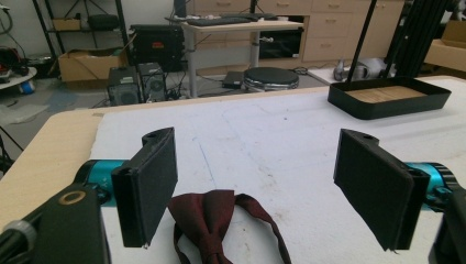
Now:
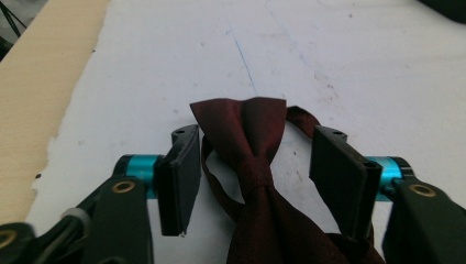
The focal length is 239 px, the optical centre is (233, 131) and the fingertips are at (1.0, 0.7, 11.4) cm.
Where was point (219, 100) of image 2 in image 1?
[186, 195]
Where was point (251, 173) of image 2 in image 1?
[207, 245]
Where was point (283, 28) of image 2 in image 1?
[235, 132]
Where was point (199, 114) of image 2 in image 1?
[172, 207]
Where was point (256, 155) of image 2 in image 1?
[211, 233]
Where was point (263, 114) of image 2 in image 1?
[217, 203]
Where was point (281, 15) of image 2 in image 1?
[235, 122]
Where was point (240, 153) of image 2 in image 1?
[200, 232]
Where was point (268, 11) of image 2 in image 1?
[225, 120]
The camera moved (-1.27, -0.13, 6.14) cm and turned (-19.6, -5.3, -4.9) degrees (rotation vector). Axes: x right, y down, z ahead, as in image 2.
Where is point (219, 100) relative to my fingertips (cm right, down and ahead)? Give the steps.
In image 1: (186, 195)
Lens distortion: small, but the parallax is too slight for a reliable depth
Estimated depth ≈ 13.5 cm
Right of the camera = (x - centre x) · depth / focal length = (219 - 233) · 13.5 / 239 = -0.8 cm
Down from the camera = (y - centre y) · depth / focal length = (100 - 131) · 13.5 / 239 = -1.8 cm
From the fingertips = (right, down, depth) - fingertips = (-0.8, -1.8, 13.5) - (1.0, 0.7, 11.4) = (-1.8, -2.5, 2.1) cm
Would the fingertips close on that exact spot? no
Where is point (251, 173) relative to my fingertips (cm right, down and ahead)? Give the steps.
In image 1: (207, 245)
Lens distortion: small
Corrected for the turn = (207, 245) rotated by (19.6, 5.3, 4.9) degrees = (225, 154)
Parallax in x = 225 - 251 = -26 px
Pixels from centre = 225 - 233 = -8 px
Depth = (focal length · move right - pixels from centre · move ahead) / parallax = (239 · (-1.27) - (-8) · 6.14) / (-26) = (-303.53 - (-49.12)) / (-26) = -254.41 / (-26) = 9.8 cm
Right of the camera = (x - centre x) · depth / focal length = (251 - 233) · 9.8 / 239 = 0.7 cm
Down from the camera = (y - centre y) · depth / focal length = (173 - 131) · 9.8 / 239 = 1.7 cm
From the fingertips = (right, down, depth) - fingertips = (0.7, 1.7, 9.8) - (1.0, 0.7, 11.4) = (-0.3, 1.0, -1.6) cm
Would the fingertips close on that exact spot? yes
